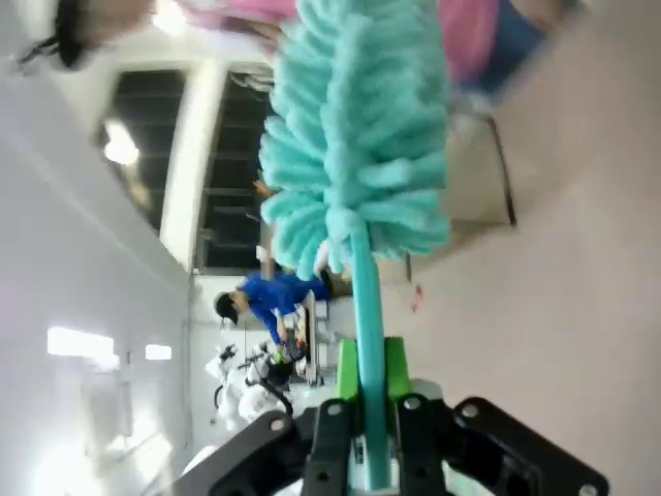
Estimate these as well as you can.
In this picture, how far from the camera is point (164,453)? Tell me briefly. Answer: Approximately 3.98 metres.
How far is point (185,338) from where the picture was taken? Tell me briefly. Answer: Point (185,338) sits about 5.65 metres away.
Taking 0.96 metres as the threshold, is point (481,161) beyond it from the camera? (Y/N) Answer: N
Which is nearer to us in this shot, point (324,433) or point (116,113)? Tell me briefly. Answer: Point (324,433), by the look of it.
